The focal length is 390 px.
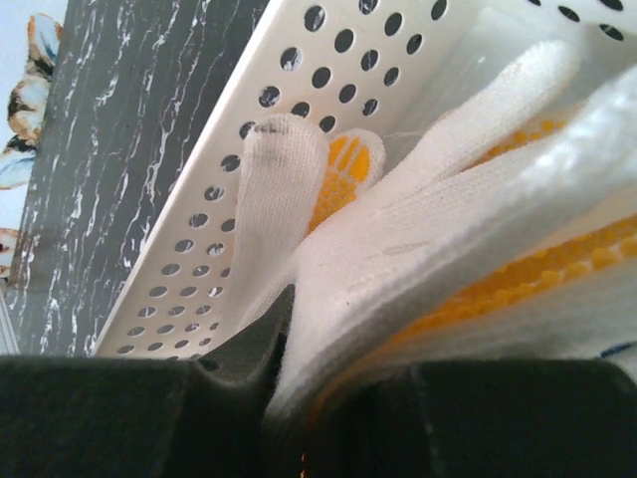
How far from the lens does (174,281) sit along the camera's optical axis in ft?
0.614

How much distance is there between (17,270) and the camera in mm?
646

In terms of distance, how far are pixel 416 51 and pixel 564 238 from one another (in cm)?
12.2

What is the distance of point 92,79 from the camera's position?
1.542 feet

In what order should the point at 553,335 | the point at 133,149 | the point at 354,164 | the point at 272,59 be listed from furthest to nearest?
the point at 133,149 → the point at 354,164 → the point at 272,59 → the point at 553,335

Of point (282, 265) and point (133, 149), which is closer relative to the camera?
point (282, 265)

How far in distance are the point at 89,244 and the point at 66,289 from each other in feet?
0.281

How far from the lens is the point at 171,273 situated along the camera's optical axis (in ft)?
0.598

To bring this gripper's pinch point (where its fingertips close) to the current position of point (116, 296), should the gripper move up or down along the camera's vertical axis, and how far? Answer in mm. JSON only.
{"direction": "down", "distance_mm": 32}

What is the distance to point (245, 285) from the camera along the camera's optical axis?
6.92 inches

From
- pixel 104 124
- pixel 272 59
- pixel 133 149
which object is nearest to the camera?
pixel 272 59

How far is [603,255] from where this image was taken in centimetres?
6.6

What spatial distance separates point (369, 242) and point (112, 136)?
39.4 centimetres

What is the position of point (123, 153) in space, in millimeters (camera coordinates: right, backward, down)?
(-197, -392, -90)

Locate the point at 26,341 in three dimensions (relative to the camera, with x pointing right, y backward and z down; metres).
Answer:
(-0.441, -0.581, 0.147)

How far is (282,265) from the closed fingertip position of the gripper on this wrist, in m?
0.021

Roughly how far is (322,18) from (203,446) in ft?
0.438

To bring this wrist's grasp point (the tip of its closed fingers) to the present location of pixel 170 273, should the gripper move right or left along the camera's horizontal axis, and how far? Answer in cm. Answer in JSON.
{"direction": "left", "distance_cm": 6.7}

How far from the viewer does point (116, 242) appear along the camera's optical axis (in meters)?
0.388

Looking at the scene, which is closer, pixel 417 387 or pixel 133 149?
pixel 417 387

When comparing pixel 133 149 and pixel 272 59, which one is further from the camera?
pixel 133 149

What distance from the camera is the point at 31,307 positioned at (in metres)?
0.573

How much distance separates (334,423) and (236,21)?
11.50 inches

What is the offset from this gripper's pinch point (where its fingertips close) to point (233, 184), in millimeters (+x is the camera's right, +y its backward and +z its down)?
(-33, -14, -44)

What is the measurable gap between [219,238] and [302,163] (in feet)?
0.190

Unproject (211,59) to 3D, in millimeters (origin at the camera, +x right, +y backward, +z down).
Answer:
(-83, -298, -142)

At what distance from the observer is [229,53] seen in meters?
0.283
